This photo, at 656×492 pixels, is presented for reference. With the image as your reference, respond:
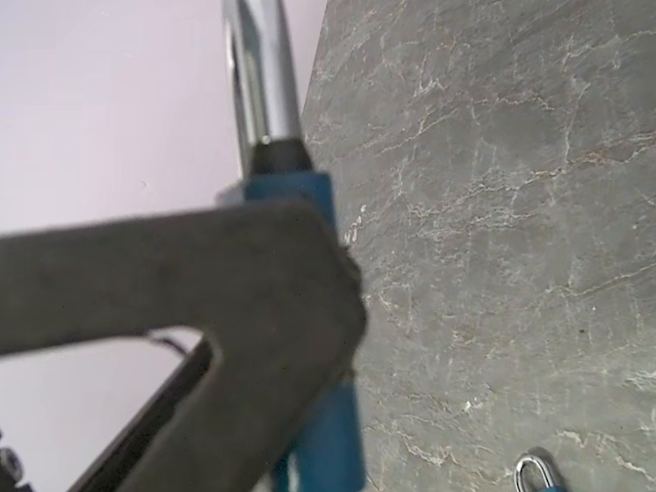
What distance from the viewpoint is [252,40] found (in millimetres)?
71

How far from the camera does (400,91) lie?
46.9 centimetres

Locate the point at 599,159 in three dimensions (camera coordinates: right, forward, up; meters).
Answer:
(0.136, 0.293, 0.040)

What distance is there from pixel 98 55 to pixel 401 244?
369 millimetres

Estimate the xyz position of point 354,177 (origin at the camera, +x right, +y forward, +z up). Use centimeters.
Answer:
(2.4, 50.2, 5.3)

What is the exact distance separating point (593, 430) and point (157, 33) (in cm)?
54.1

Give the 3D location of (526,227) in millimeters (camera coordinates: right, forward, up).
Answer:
(110, 324, 9)

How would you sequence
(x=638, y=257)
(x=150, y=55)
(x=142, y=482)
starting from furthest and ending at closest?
(x=150, y=55)
(x=638, y=257)
(x=142, y=482)

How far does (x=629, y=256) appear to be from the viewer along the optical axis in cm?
26.7

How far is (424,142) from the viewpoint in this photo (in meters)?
0.425

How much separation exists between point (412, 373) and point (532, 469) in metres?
0.110

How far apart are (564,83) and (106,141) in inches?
17.57

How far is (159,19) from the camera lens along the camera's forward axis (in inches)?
24.39

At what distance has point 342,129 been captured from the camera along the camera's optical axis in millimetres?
541

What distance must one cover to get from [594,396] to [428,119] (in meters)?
0.226

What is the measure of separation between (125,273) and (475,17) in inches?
15.69

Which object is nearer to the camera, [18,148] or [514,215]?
[514,215]

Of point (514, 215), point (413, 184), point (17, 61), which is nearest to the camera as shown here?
point (514, 215)

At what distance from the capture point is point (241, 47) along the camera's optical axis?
7.2cm

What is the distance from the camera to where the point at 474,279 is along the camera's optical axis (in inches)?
13.77

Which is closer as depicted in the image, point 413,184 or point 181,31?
point 413,184

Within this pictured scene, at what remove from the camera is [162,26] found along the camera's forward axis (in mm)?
621

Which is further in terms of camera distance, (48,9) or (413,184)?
(48,9)
